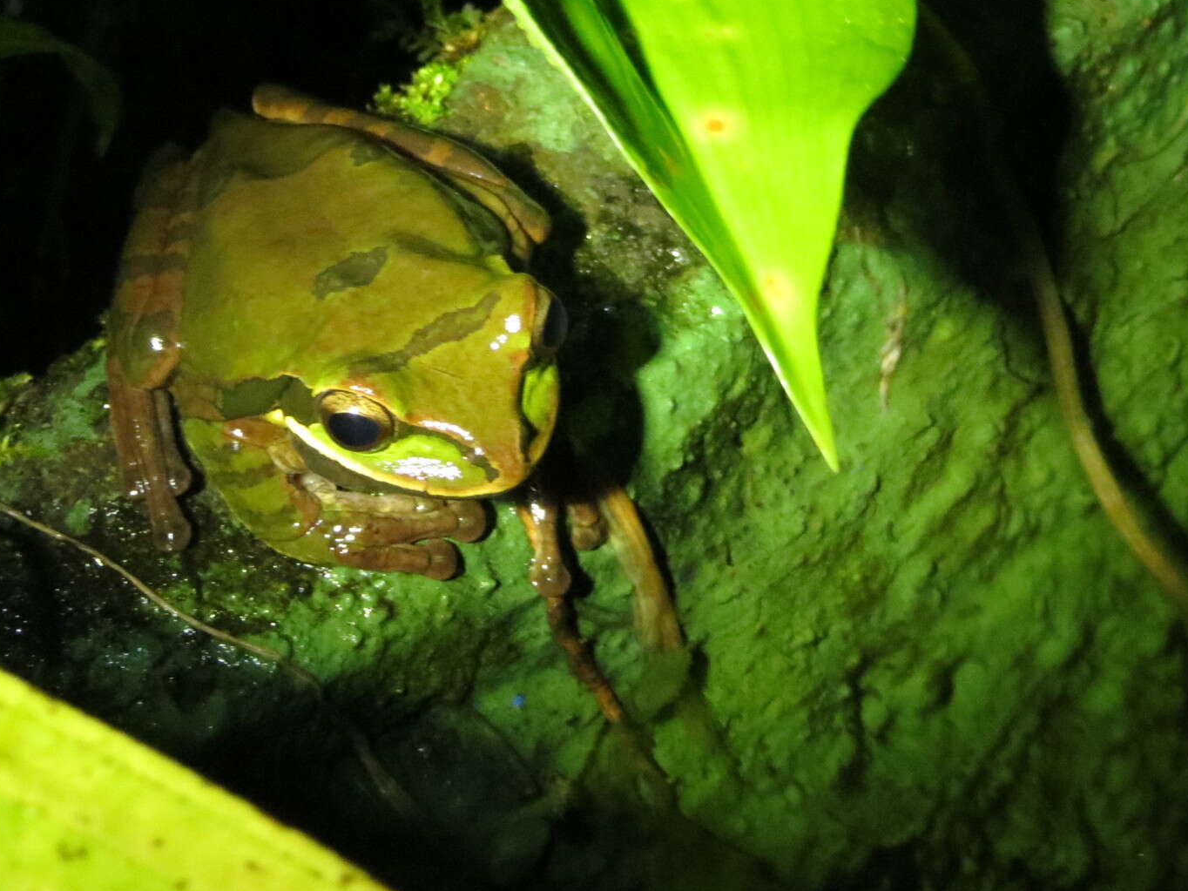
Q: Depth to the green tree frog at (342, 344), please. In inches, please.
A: 4.1 in
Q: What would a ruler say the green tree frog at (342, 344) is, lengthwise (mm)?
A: 50 mm
